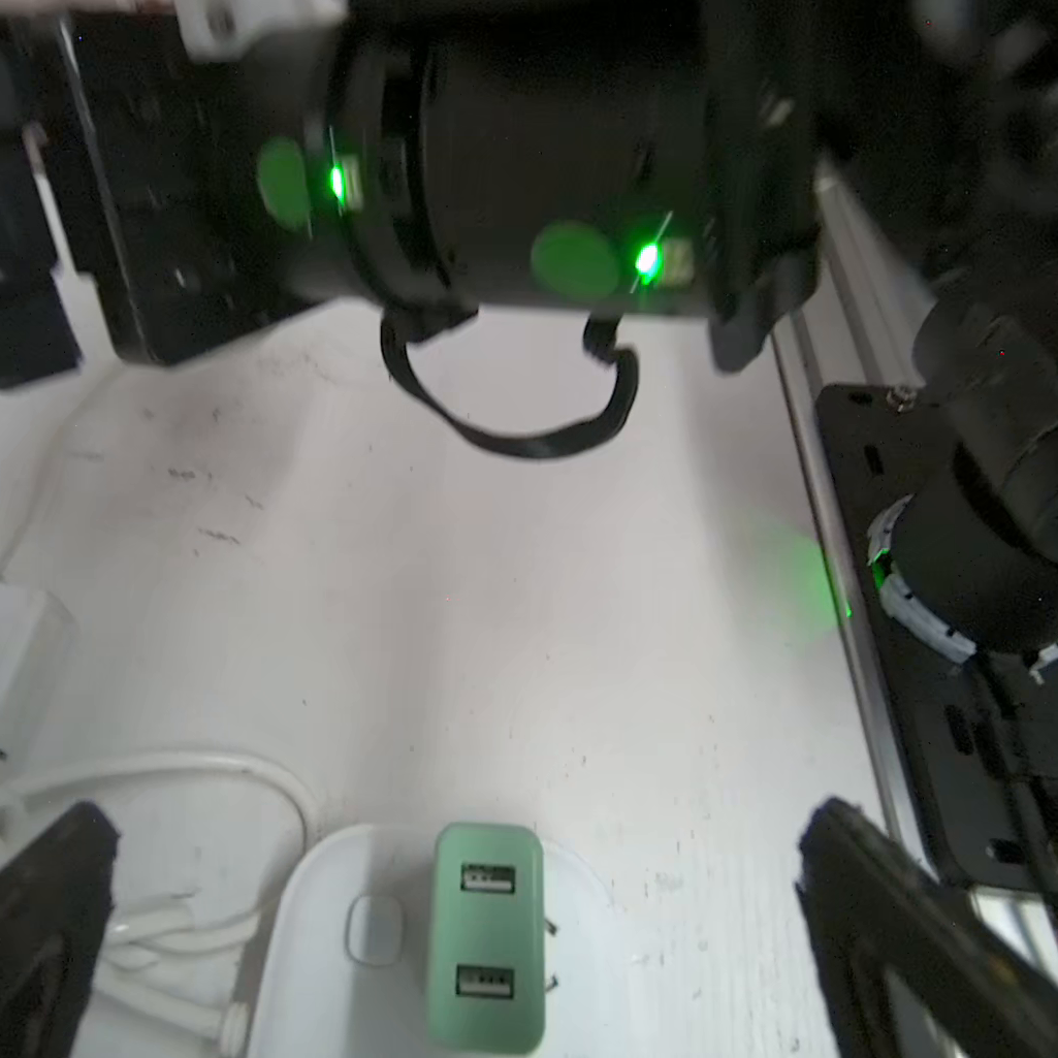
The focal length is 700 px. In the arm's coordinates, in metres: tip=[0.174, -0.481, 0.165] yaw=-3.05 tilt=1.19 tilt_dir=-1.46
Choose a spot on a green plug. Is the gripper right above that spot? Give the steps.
Green plug: pixel (488, 936)
Going straight down, the gripper lands at: (465, 936)
Gap right in the image ≈ 0.005 m
Gap up in the image ≈ 0.000 m
Image right, in the arm's axes = (cos(yaw), sin(yaw)) = (cos(-3.05), sin(-3.05)) = (-0.996, -0.091)
Image up, in the arm's axes = (-sin(yaw), cos(yaw)) = (0.091, -0.996)
Move = gap right · image right + gap up · image up = 0.005 · (-0.996, -0.091) + 0.000 · (0.091, -0.996) = (-0.005, 0.000) m
New position = tip + move = (0.174, -0.481) + (-0.005, 0.000) = (0.169, -0.481) m
Distance to move = √((-0.005)² + 0.000²) = 0.005 m
Lined up (within 0.02 m)? 0.005 < 0.02, so yes
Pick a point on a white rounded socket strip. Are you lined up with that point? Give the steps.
White rounded socket strip: pixel (316, 967)
Going straight down, the gripper lands at: (465, 936)
Gap right in the image ≈ -0.047 m
Gap up in the image ≈ 0.002 m
Image right, in the arm's axes = (cos(yaw), sin(yaw)) = (cos(-3.05), sin(-3.05)) = (-0.996, -0.091)
Image up, in the arm's axes = (-sin(yaw), cos(yaw)) = (0.091, -0.996)
Move = gap right · image right + gap up · image up = -0.047 · (-0.996, -0.091) + 0.002 · (0.091, -0.996) = (0.047, 0.002) m
New position = tip + move = (0.174, -0.481) + (0.047, 0.002) = (0.221, -0.479) m
Distance to move = √(0.047² + 0.002²) = 0.047 m
Lined up (within 0.02 m)? 0.047 ≥ 0.02, so no
